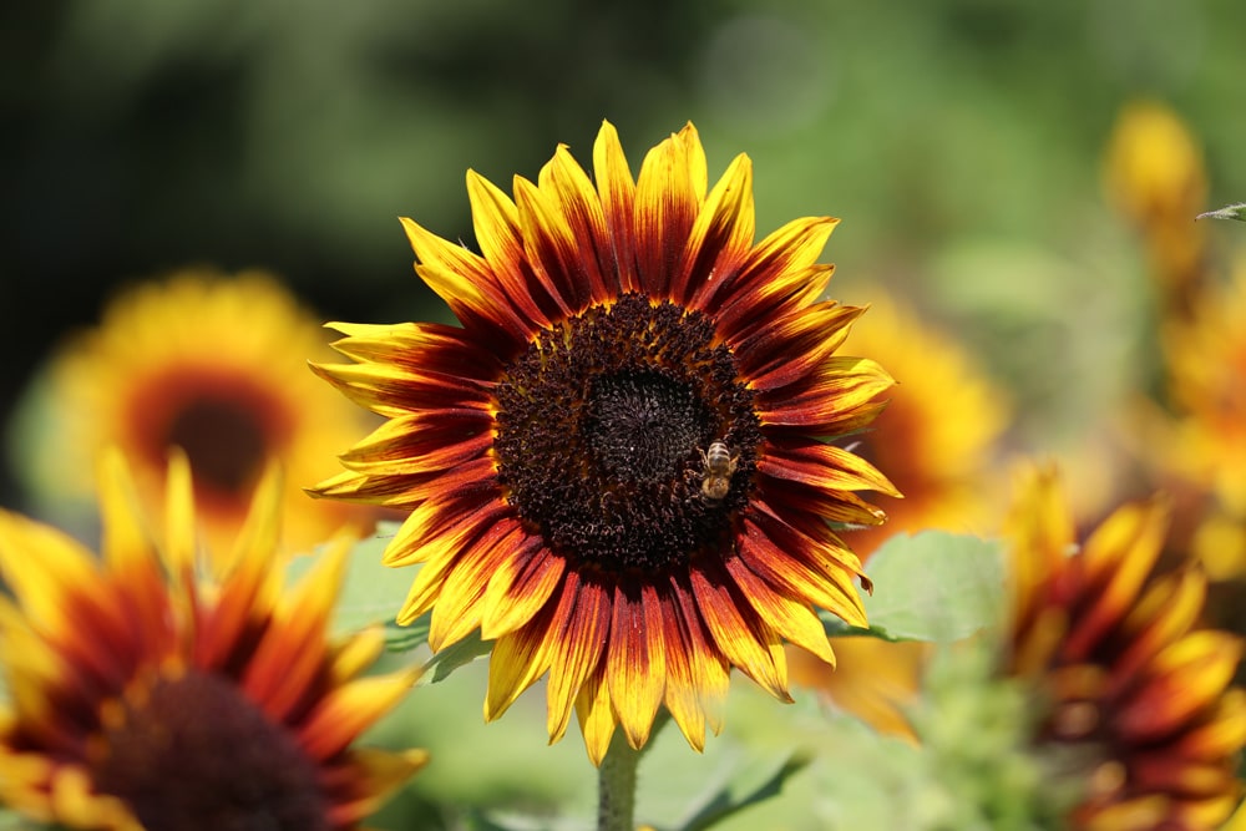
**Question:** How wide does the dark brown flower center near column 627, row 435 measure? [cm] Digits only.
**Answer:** 5.7

